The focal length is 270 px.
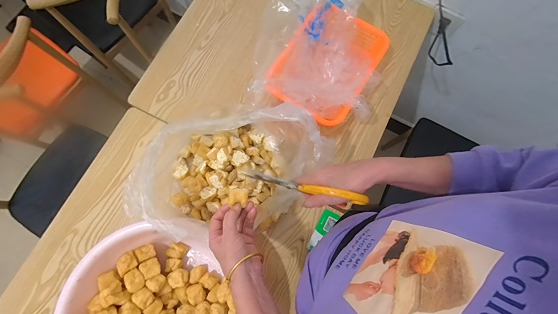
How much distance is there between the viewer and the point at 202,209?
588mm

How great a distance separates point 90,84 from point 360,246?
1.205 metres

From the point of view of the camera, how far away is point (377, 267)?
29.3 centimetres

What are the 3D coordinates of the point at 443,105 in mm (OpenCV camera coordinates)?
(598, -188, 987)

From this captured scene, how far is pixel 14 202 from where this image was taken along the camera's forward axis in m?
0.876

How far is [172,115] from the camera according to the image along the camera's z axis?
2.191 feet

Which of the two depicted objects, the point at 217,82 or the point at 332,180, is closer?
the point at 332,180

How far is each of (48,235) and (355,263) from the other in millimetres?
662

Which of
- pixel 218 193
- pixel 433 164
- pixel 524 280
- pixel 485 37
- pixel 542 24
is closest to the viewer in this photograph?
pixel 524 280

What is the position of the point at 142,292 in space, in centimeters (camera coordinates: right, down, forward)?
(-25.8, 25.7, 51.3)

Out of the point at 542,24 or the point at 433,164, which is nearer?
the point at 433,164

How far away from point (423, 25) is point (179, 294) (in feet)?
2.959

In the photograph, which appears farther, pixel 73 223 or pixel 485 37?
pixel 485 37

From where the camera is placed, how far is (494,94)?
2.807 ft

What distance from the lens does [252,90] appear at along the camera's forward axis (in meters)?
0.533

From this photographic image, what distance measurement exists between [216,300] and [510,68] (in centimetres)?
96.2

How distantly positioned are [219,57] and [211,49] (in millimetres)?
35

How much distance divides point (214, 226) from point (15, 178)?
1636mm

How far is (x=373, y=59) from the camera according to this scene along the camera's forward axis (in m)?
0.655

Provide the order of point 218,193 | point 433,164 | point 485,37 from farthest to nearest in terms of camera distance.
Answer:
point 485,37 > point 218,193 > point 433,164

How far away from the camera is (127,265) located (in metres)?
0.516

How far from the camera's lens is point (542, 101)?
0.796 metres

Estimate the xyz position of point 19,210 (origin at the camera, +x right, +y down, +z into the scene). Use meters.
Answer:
(-0.845, 0.174, 0.881)
